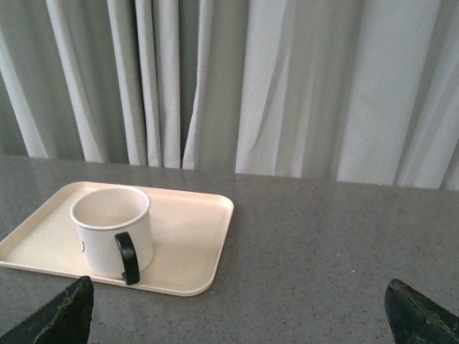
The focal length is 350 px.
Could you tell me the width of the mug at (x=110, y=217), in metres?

That'd be about 0.083 metres.

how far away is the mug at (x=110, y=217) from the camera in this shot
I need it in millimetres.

Depth: 478 millimetres.

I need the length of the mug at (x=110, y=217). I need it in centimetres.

Maybe 11.9 centimetres.

